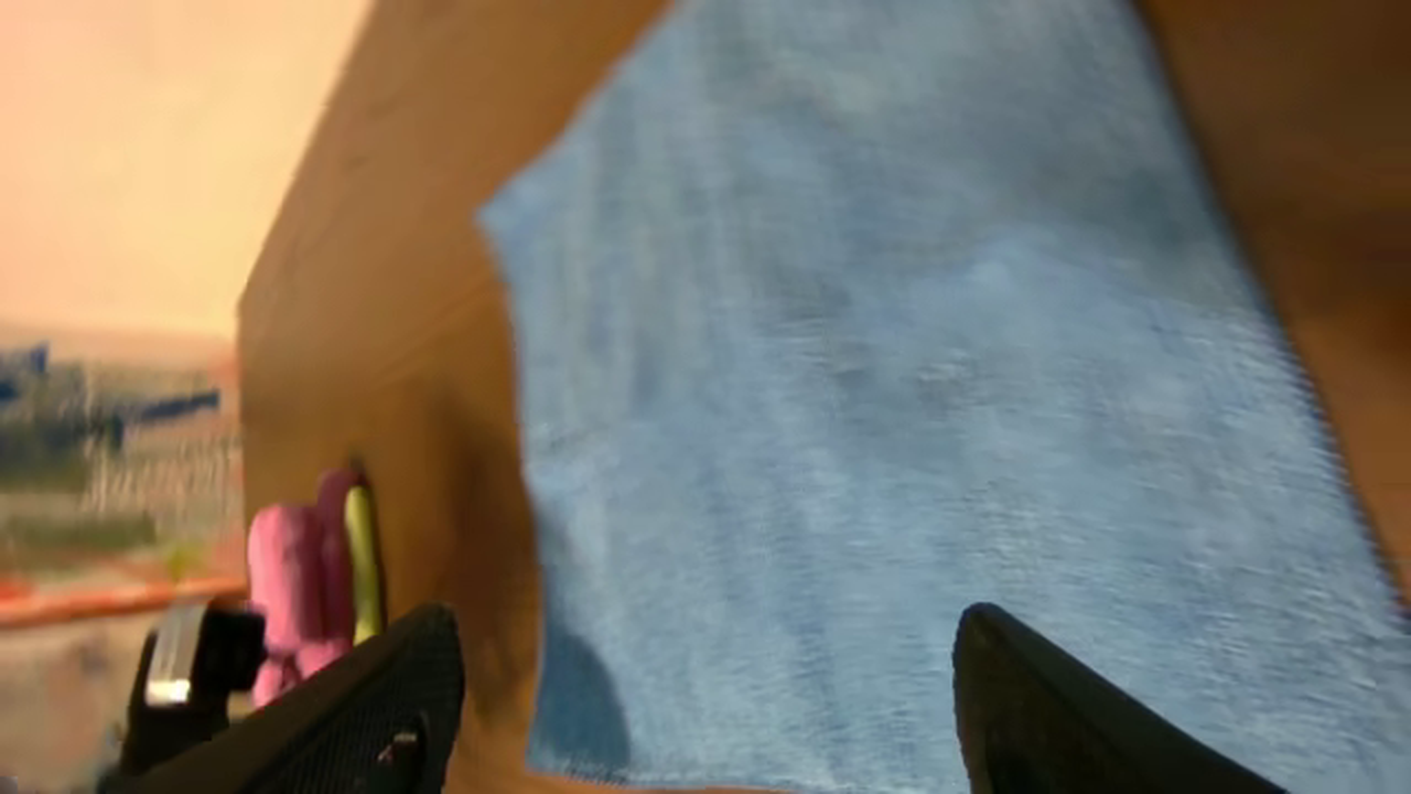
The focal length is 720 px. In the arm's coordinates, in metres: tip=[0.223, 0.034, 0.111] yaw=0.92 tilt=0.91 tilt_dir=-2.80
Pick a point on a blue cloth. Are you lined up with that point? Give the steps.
Blue cloth: pixel (913, 389)
Going straight down, the gripper lands at: (1061, 544)
Offset right in the picture ≈ -0.041 m
Offset up in the picture ≈ 0.039 m
Picture right, in the arm's axes = (cos(yaw), sin(yaw)) = (cos(0.92), sin(0.92)) = (0.606, 0.796)
Picture up, in the arm's axes = (-sin(yaw), cos(yaw)) = (-0.796, 0.606)
Move = offset right · picture right + offset up · picture up = -0.041 · (0.606, 0.796) + 0.039 · (-0.796, 0.606) = (-0.056, -0.009) m
New position = tip + move = (0.223, 0.034) + (-0.056, -0.009) = (0.167, 0.025) m
Distance to move = √((-0.056)² + (-0.009)²) = 0.057 m
Lined up (within 0.02 m)? 0.057 ≥ 0.02, so no
